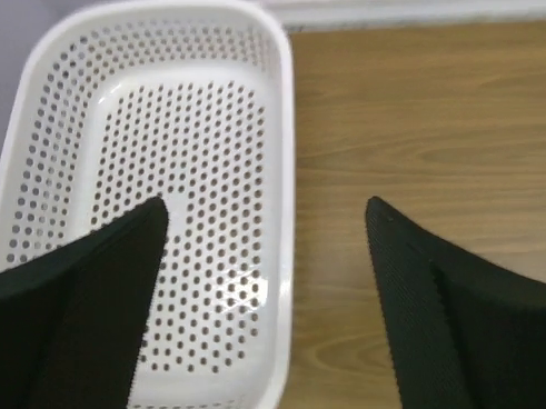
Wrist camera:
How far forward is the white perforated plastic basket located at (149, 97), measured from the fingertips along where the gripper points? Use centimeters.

About 25 cm, forward only.

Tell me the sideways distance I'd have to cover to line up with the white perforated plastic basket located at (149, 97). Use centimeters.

Roughly 13 cm left.

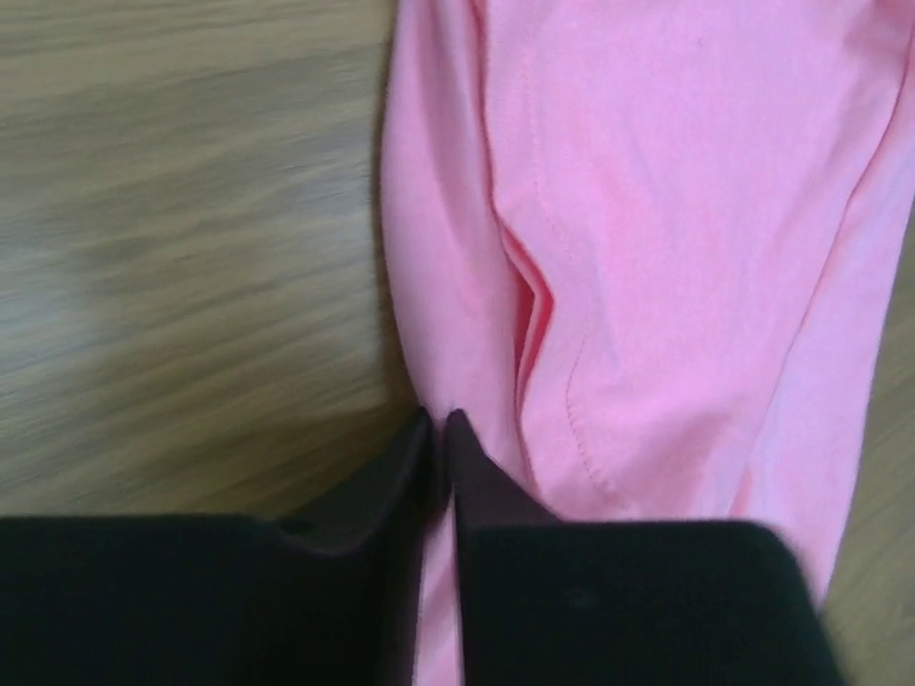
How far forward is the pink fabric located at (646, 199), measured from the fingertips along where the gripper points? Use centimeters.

About 7 cm, forward only.

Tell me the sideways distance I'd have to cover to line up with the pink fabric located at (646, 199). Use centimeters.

Roughly 6 cm right.

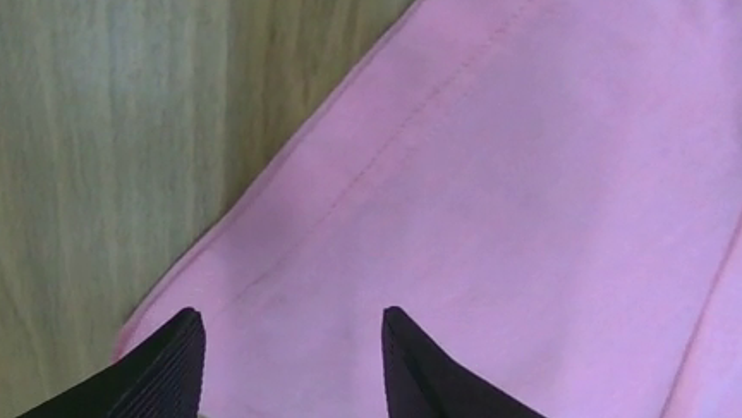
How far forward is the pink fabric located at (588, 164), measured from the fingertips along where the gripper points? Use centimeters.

About 4 cm, forward only.

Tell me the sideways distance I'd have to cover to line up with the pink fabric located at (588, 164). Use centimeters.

Roughly 8 cm right.

